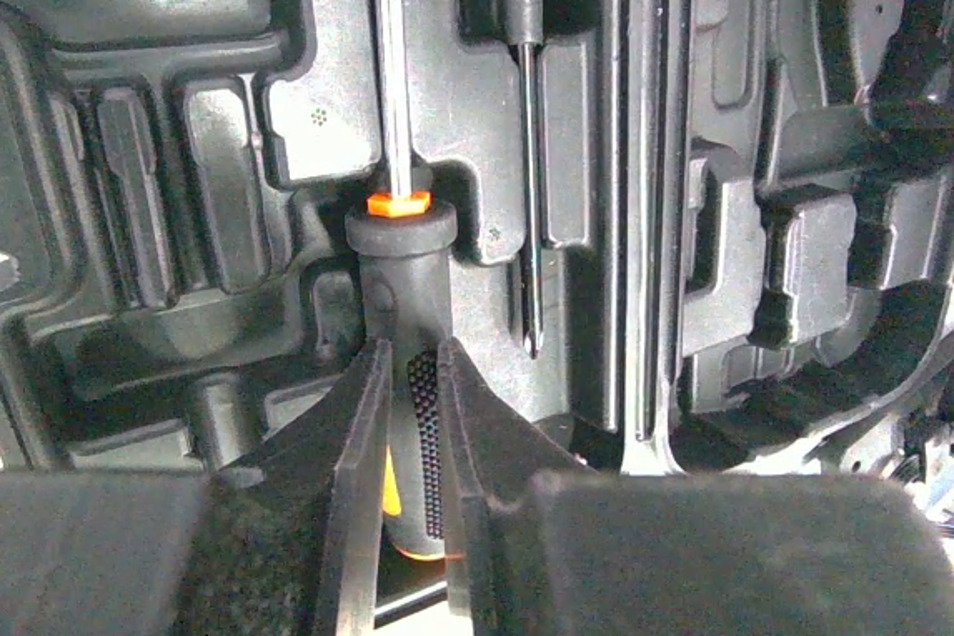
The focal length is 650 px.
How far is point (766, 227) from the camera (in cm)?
20.1
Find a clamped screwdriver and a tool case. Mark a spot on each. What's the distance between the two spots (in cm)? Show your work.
Clamped screwdriver: at (402, 237), depth ≈ 13.0 cm
Tool case: at (154, 129), depth ≈ 11.8 cm
Difference in the image plane ≈ 4.9 cm
Depth difference = 13.0 - 11.8 = 1.2 cm
Straight-line distance = √(difference in the image plane² + depth difference²) = √(4.9² + 1.2²) = 5.0 cm
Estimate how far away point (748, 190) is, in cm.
18.5
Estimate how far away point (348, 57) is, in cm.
12.4
